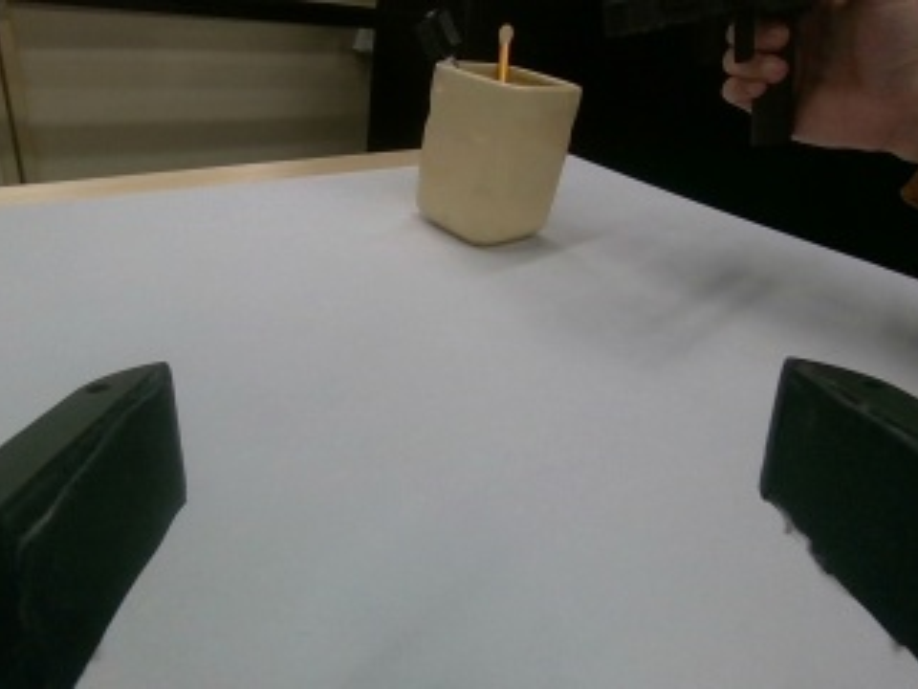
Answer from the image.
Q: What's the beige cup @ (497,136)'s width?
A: Something like 0.098 m.
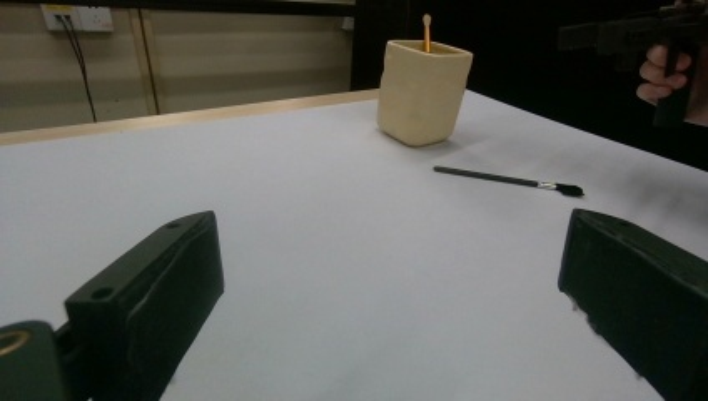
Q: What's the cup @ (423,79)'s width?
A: Something like 0.098 m.
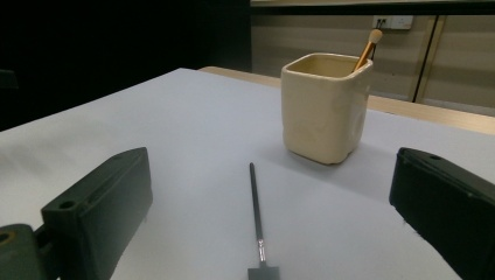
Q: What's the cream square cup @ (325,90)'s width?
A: Something like 0.095 m.
